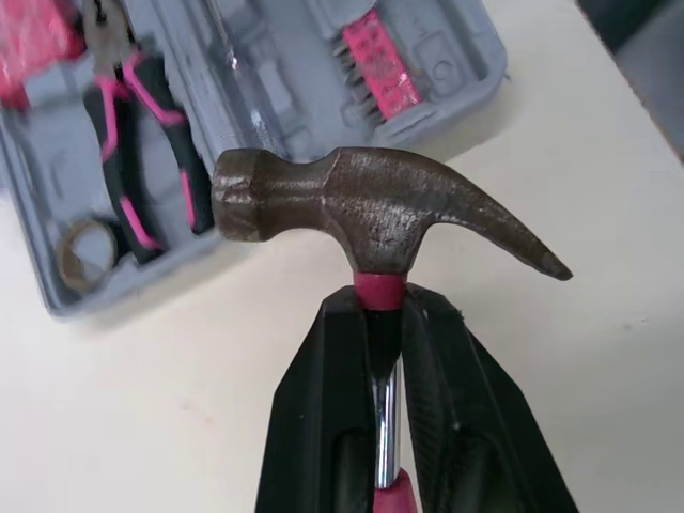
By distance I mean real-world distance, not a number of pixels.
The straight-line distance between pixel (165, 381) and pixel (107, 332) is 4.4 centimetres.
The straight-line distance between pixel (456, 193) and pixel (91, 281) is 19.5 centimetres.
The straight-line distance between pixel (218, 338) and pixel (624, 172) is 19.2 centimetres.
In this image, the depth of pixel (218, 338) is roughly 20.5 centimetres.
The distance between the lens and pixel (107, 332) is 22.4 centimetres.
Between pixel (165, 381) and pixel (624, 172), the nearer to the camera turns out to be pixel (624, 172).
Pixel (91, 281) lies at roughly 21.1 centimetres from the camera.
